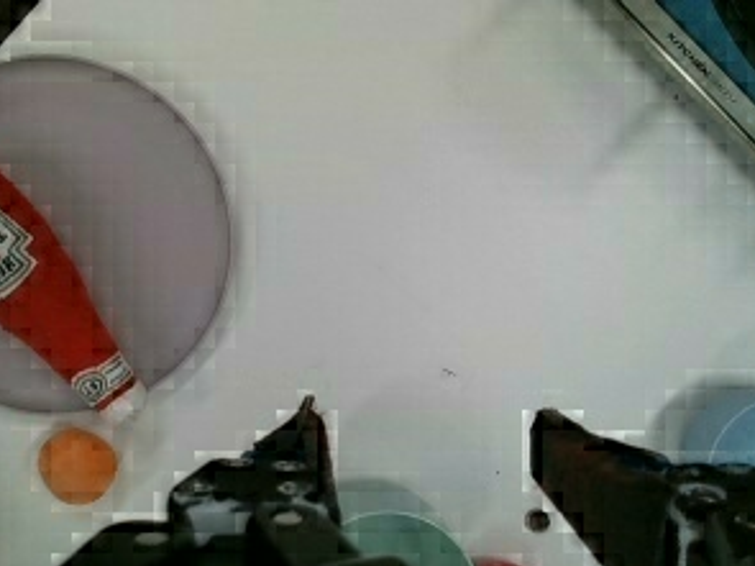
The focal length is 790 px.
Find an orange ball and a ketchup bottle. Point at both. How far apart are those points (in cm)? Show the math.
Orange ball: at (78, 464), depth ≈ 53.9 cm
Ketchup bottle: at (11, 272), depth ≈ 50.3 cm
Gap across the image ≈ 13.4 cm
Depth gap = 53.9 − 50.3 = 3.6 cm
Distance = √(gap across the image² + depth gap²) = √(13.4² + 3.6²) = 13.9 cm
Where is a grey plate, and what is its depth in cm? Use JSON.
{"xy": [147, 203], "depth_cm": 54.1}
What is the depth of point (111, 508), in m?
0.561
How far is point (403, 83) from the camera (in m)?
0.568
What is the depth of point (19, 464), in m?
0.557
